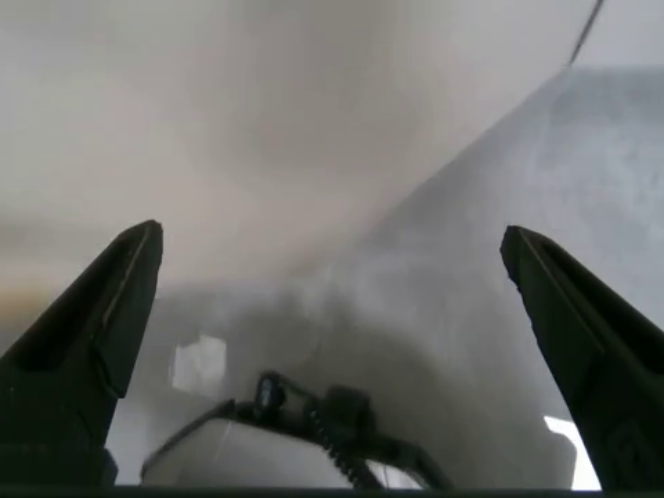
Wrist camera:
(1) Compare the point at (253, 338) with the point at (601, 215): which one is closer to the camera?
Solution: point at (601, 215)
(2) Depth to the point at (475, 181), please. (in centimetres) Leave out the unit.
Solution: 65.5
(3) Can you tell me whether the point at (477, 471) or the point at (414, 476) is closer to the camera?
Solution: point at (414, 476)
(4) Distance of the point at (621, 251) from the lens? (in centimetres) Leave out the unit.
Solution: 60.1
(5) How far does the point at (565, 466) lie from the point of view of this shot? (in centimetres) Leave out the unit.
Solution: 62.6
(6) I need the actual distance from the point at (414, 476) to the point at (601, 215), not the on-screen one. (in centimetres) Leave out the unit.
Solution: 41.0
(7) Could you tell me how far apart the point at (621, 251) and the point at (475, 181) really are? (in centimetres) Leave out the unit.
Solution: 20.2
